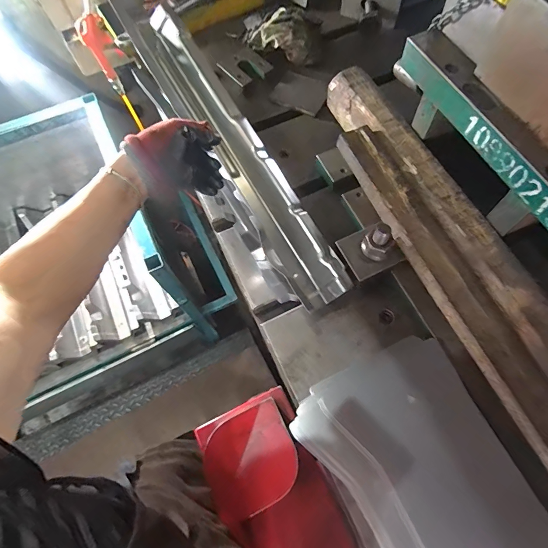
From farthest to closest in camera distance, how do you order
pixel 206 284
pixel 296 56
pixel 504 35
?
pixel 206 284
pixel 296 56
pixel 504 35

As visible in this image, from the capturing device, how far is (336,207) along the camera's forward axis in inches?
25.90

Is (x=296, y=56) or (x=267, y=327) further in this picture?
(x=296, y=56)

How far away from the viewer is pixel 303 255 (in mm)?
539

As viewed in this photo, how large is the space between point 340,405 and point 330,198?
0.38 metres

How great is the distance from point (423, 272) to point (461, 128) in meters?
0.22

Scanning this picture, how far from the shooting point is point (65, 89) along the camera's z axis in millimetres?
1219

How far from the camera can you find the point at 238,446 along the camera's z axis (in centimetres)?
46.8

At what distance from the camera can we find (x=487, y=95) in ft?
1.53

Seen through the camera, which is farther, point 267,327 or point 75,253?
point 267,327

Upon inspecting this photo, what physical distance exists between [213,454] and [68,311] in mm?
254

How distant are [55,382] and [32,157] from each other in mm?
708

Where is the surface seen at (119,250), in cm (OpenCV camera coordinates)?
(-52.4, -8.1, 120.7)

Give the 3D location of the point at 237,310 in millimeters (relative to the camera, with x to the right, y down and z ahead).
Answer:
(-187, 191, 1811)

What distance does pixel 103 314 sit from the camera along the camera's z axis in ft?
3.77

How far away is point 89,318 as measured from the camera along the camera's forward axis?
1131 millimetres

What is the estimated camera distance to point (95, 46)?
2.702ft

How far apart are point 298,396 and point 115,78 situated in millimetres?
920

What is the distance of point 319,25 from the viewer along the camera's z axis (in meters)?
0.85

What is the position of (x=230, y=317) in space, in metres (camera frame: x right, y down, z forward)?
(-0.225, 0.229, 1.827)

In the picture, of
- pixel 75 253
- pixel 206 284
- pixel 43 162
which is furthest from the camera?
pixel 206 284

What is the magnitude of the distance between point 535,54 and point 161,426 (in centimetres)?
127.0

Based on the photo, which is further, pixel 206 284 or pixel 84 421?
pixel 206 284
